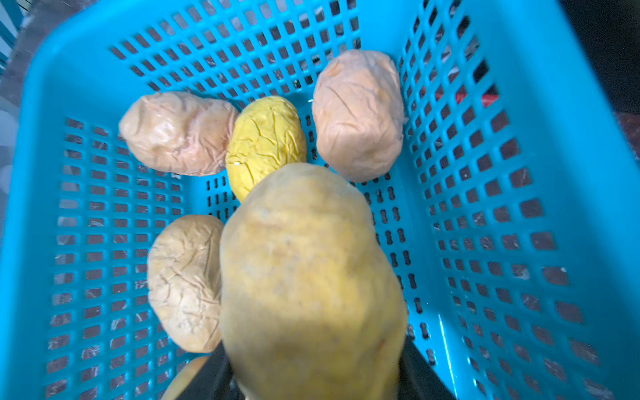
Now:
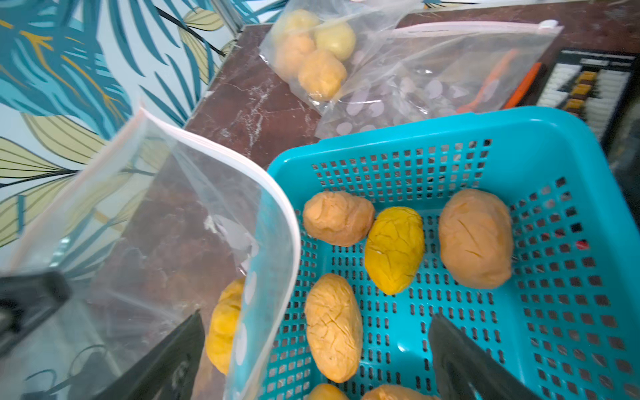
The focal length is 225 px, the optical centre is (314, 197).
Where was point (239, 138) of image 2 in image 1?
hidden
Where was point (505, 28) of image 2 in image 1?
out of view
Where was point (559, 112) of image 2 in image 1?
out of view
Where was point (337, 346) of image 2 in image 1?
[187, 307]
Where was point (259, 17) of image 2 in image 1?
out of view
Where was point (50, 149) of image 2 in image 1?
out of view
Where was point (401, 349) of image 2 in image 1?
hidden
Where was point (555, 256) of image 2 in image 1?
[445, 94]
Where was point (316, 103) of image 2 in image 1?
out of view
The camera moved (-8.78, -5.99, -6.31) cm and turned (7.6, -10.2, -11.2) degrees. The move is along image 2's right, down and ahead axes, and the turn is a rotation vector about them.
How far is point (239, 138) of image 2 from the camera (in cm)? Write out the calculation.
Match in image 1: hidden, so can't triangulate
Depth by eye ≈ 45.2 cm
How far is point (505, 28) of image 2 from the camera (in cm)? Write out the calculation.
Match in image 1: out of view, so can't triangulate
Depth by eye ≈ 28.6 cm
